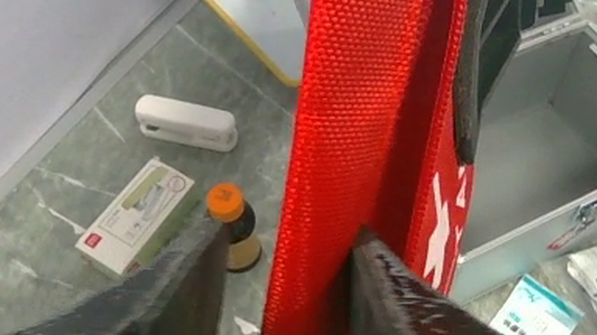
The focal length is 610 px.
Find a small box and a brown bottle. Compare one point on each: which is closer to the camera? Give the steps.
Small box: pixel (151, 206), depth ≈ 56.2 cm
Brown bottle: pixel (228, 208), depth ≈ 49.1 cm
Comparison: 49.1 < 56.2
Closer to the camera: brown bottle
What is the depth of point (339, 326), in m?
0.139
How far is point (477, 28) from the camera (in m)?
0.193
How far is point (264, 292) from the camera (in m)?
0.553
